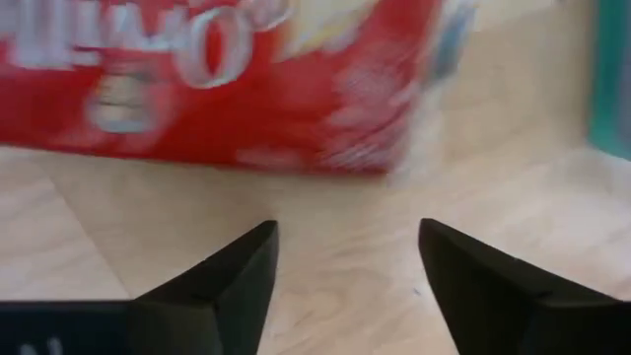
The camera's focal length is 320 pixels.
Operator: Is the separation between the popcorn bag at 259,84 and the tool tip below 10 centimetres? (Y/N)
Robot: Y.
